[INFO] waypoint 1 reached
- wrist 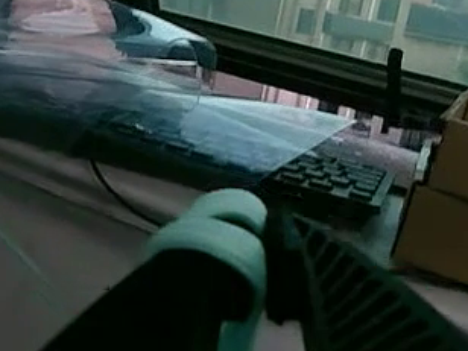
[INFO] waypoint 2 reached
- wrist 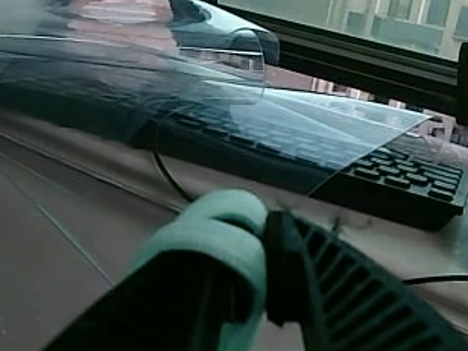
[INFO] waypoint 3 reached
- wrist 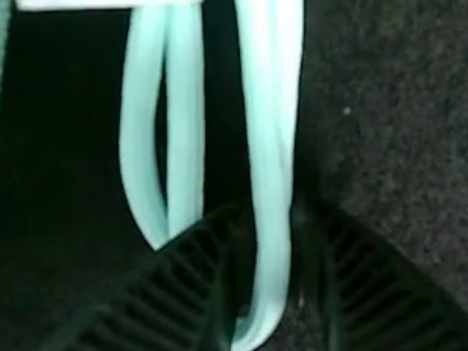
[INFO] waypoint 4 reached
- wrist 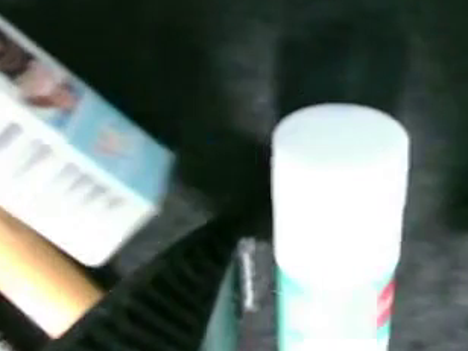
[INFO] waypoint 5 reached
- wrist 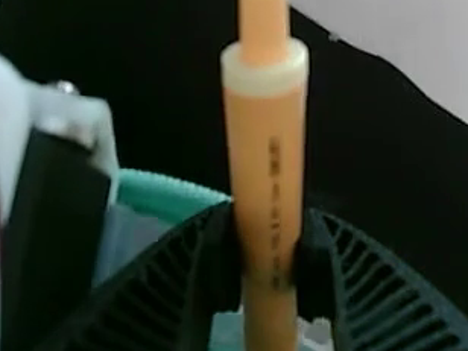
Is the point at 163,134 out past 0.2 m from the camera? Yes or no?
Yes
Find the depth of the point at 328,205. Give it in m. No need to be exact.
~0.41 m
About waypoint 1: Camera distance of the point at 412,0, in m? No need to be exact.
~0.62 m
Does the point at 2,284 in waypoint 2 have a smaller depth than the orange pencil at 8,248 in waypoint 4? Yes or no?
No
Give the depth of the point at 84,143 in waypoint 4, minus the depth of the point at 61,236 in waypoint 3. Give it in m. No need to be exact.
-0.04 m
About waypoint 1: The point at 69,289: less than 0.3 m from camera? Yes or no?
No
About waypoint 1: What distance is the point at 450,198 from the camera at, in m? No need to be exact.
~0.35 m
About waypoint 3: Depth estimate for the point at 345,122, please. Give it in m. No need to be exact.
~0.13 m
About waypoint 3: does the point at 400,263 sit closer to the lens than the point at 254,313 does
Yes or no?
Yes
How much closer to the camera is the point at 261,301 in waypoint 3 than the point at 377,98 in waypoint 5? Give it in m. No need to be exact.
0.32 m
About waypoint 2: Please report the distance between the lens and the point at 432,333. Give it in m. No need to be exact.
~0.10 m
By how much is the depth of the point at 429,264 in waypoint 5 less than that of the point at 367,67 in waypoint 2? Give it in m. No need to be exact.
0.20 m
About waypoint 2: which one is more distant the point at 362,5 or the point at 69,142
The point at 362,5
